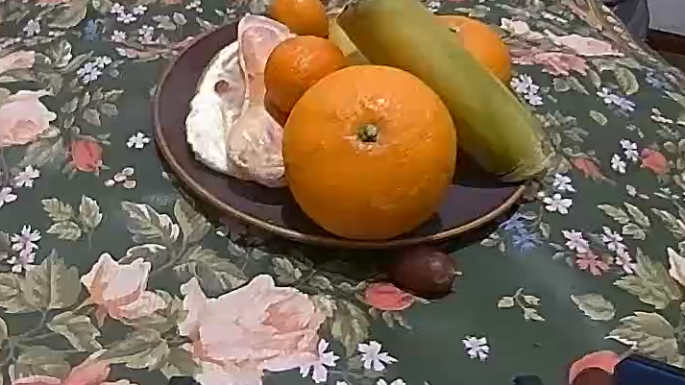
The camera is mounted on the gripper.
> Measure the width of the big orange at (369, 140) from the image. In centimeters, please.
6.3 cm
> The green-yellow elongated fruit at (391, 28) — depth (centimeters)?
24.6 cm
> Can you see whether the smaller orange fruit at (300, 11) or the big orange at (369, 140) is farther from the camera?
the smaller orange fruit
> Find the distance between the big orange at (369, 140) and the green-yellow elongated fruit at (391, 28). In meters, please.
0.072 m
